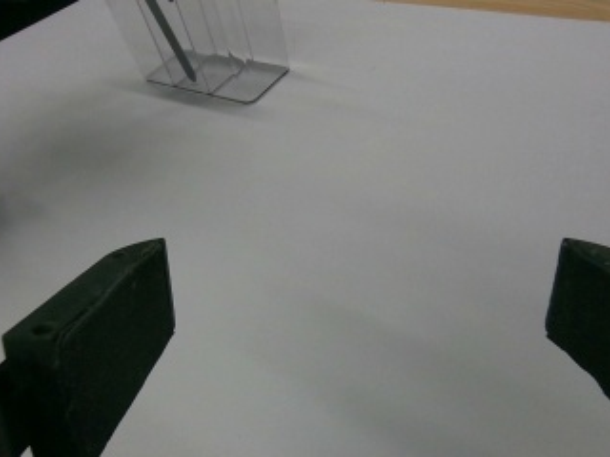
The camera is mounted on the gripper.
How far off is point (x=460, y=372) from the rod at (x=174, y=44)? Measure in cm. About 29.7 cm apart.
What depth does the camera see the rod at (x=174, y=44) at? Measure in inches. 12.5 in or so.
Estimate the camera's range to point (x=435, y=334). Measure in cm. It's about 17.9 cm away.
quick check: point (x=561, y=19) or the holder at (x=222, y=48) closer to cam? I'd say the holder at (x=222, y=48).
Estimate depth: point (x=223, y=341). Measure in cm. It's roughly 19.4 cm from the lens.
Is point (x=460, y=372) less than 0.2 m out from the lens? yep
